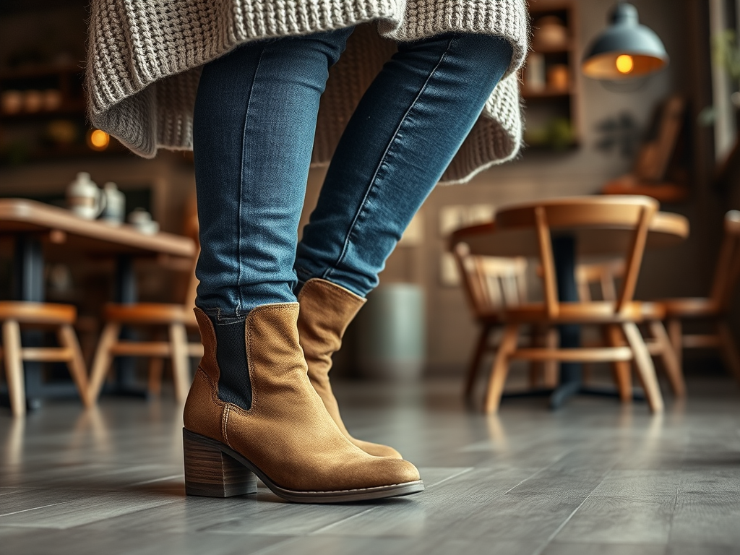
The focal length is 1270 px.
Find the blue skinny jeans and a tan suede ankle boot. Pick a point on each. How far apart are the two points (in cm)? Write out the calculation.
Blue skinny jeans: at (358, 174), depth ≈ 147.0 cm
Tan suede ankle boot: at (276, 427), depth ≈ 139.8 cm
Gap in the image plane ≈ 29.9 cm
Depth gap = 147.0 − 139.8 = 7.2 cm
Straight-line distance = √(gap in the image plane² + depth gap²) = √(29.9² + 7.2²) = 30.8 cm
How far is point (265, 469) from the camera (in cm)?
139.5
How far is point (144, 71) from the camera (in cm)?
140.8
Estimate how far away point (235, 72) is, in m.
1.396
